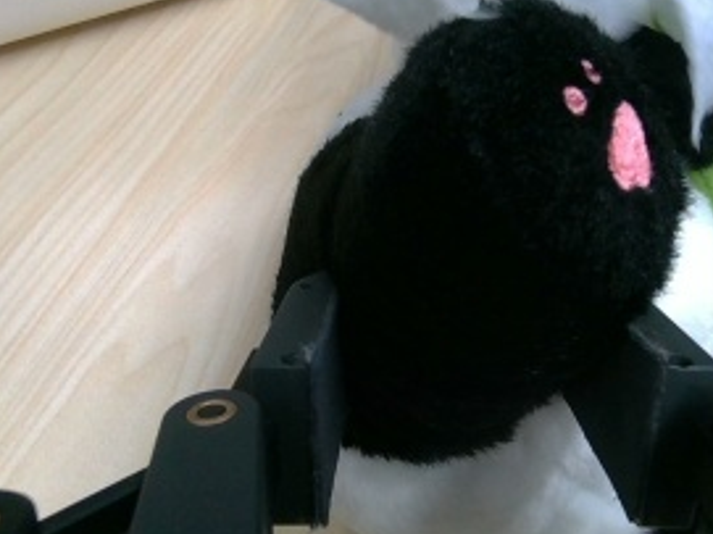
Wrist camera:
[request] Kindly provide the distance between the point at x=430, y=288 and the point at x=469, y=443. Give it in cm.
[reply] 3.4 cm
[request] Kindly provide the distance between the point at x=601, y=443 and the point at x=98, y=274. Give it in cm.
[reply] 20.4 cm
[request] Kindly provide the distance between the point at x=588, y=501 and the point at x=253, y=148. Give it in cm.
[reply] 21.2 cm
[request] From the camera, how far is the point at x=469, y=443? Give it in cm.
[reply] 10.0 cm
